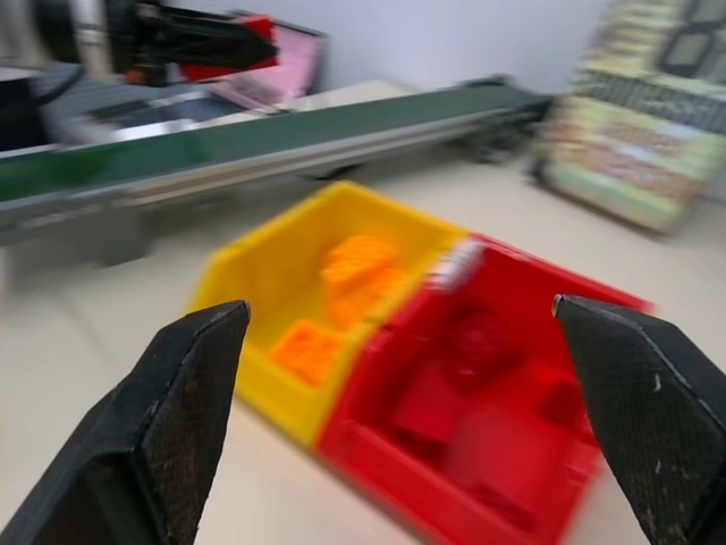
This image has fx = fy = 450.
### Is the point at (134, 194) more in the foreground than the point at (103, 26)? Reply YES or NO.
NO

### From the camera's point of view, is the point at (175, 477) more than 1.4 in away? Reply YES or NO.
YES

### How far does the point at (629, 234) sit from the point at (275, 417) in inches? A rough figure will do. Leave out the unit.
17

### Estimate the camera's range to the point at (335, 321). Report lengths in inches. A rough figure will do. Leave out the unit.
13

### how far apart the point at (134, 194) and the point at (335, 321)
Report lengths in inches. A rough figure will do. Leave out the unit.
8

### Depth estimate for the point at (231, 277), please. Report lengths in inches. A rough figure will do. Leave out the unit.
11

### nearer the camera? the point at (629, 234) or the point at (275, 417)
point at (275, 417)

